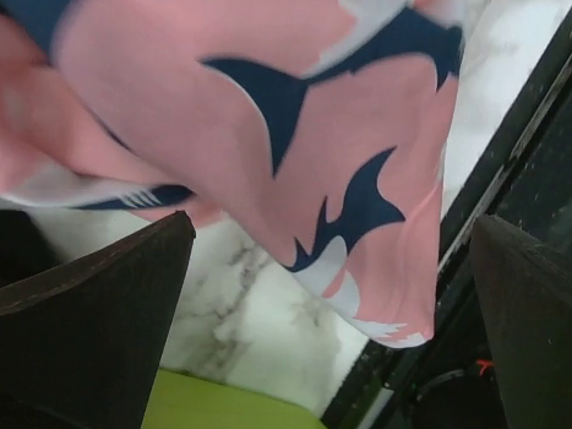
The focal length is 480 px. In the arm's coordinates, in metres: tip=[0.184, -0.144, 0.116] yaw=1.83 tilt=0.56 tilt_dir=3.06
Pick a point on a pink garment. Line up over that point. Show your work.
Pink garment: at (250, 36)
Going straight down, the gripper lands at: (321, 195)
Offset right in the picture: about -0.021 m
Offset up in the picture: about 0.057 m
Picture right, in the arm's axes = (cos(yaw), sin(yaw)) = (cos(1.83), sin(1.83)) = (-0.256, 0.967)
Picture up, in the arm's axes = (-sin(yaw), cos(yaw)) = (-0.967, -0.256)
Move = offset right * picture right + offset up * picture up = -0.021 * (-0.256, 0.967) + 0.057 * (-0.967, -0.256) = (-0.050, -0.035) m
Goal = tip + move = (0.184, -0.144) + (-0.050, -0.035) = (0.134, -0.179) m
Distance to move = sqrt((-0.050)^2 + (-0.035)^2) = 0.061 m
Lined up before the move (within 0.02 m)? 0.061 >= 0.02, so no
